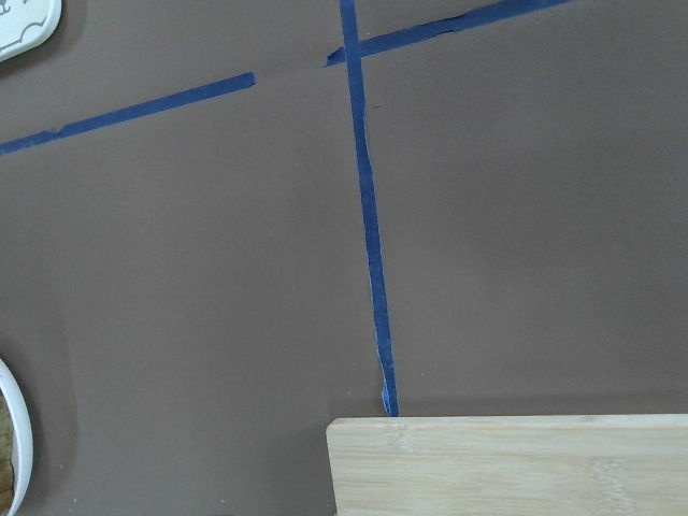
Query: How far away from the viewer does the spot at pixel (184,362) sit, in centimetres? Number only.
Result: 38.3
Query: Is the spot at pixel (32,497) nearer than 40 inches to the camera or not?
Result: Yep
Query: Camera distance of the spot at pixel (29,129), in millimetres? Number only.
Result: 428
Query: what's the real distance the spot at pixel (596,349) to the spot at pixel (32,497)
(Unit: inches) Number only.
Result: 19.5
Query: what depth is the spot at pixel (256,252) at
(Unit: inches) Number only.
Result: 13.9
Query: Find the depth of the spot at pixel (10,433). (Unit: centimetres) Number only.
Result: 45.3
